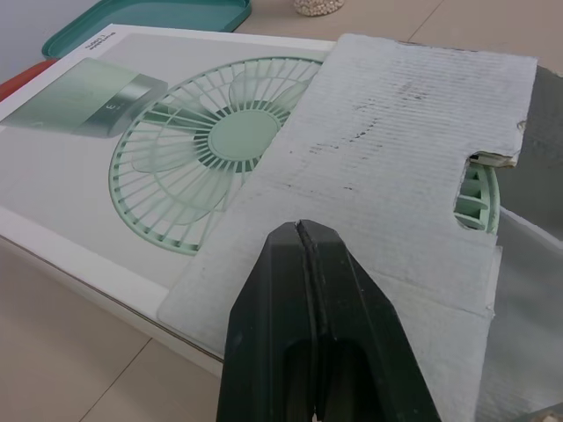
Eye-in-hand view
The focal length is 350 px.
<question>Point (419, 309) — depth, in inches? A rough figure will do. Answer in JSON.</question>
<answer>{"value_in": 3}</answer>
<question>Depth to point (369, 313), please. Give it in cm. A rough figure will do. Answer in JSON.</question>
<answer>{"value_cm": 7}</answer>
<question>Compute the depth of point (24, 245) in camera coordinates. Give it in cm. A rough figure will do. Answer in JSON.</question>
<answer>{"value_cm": 12}</answer>
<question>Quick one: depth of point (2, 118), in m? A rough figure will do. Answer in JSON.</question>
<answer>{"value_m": 0.18}</answer>
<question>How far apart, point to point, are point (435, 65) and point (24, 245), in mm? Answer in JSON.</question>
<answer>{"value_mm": 168}</answer>
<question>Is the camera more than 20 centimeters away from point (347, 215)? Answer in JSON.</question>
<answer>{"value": false}</answer>
